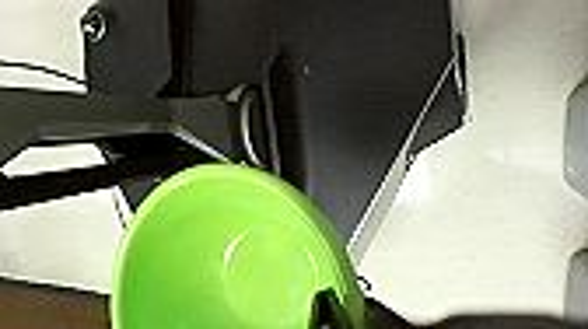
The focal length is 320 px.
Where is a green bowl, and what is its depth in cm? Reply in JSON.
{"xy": [236, 253], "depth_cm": 18.1}
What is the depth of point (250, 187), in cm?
15.5
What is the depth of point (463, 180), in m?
0.643
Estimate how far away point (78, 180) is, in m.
0.232
